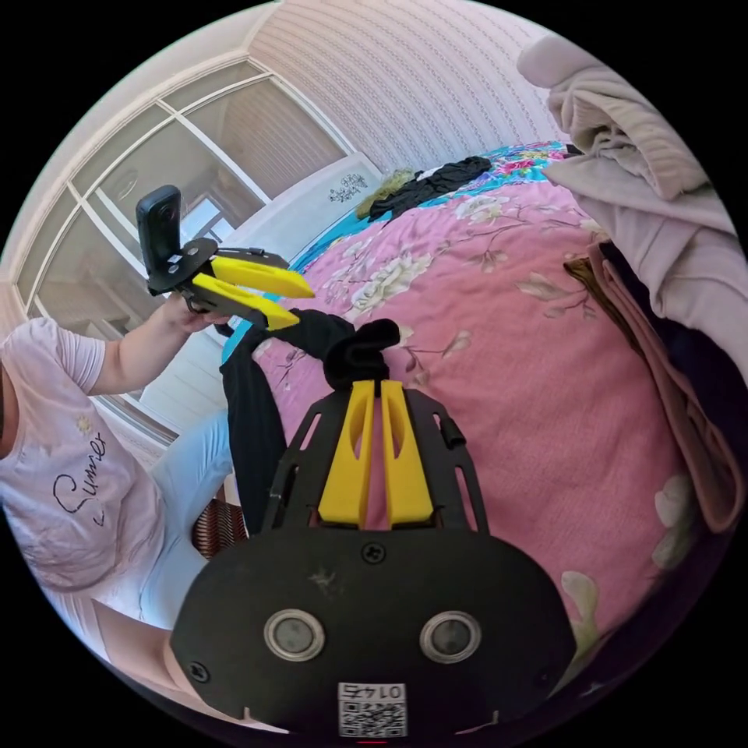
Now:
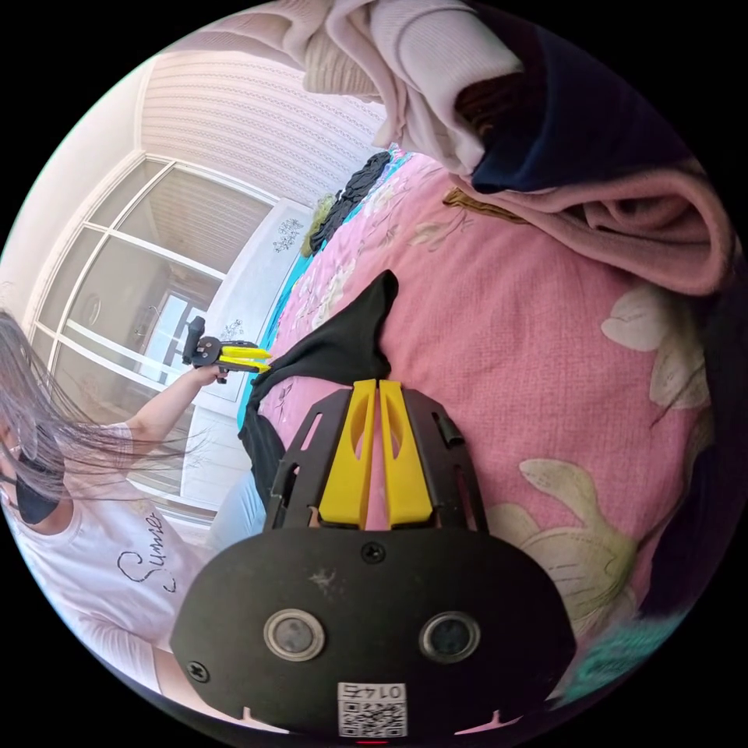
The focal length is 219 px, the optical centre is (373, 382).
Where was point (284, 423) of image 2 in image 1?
[286, 392]
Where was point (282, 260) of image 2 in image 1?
[331, 210]
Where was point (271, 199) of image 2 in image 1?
[348, 148]
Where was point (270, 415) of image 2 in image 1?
[269, 371]
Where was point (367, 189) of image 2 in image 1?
[456, 185]
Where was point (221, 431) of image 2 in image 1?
[204, 354]
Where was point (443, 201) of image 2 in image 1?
[565, 263]
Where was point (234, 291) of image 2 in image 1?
[272, 220]
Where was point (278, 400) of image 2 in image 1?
[284, 359]
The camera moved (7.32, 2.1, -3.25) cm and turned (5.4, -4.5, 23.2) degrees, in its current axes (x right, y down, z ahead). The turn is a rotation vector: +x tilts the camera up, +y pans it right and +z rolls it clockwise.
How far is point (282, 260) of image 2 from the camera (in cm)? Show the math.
Match in image 1: (331, 210)
Lens distortion: too large to triangulate
Depth by eye ~ 152.6 cm
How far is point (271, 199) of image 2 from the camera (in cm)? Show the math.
Match in image 1: (348, 148)
Lens distortion: too large to triangulate
Depth by eye ~ 150.0 cm
